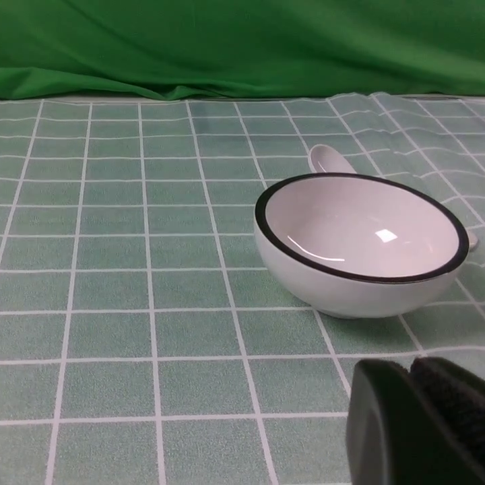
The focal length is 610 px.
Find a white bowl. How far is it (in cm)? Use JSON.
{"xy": [362, 244], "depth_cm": 36.4}
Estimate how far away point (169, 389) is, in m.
0.30
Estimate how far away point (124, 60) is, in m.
0.61
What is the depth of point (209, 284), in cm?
37.2
